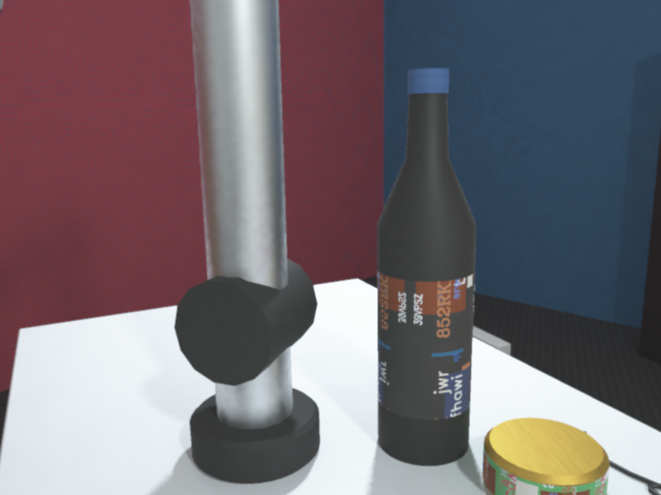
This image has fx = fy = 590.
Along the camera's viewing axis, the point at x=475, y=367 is 0.64 m out.
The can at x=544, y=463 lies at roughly 0.40 m from the camera.
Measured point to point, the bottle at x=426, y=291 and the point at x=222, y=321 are 0.15 m apart.
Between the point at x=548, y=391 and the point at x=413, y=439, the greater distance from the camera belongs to the point at x=548, y=391.
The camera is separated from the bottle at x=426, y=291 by 0.43 m.
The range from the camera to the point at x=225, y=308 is 0.42 m.
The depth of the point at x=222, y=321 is 0.42 m.
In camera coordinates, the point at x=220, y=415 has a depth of 0.46 m.
